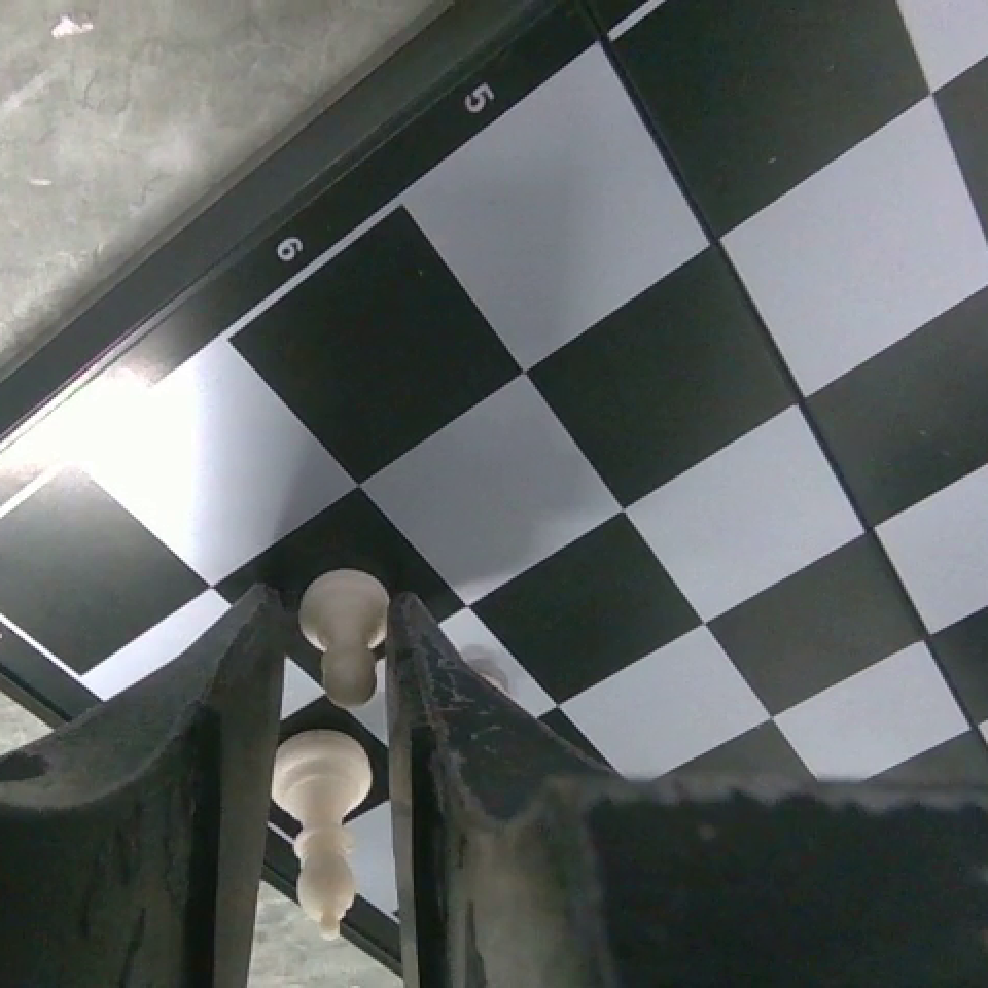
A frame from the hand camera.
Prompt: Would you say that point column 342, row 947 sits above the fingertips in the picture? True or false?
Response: false

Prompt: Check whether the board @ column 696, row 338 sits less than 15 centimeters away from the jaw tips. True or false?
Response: true

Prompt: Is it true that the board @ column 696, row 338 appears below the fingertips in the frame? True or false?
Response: false

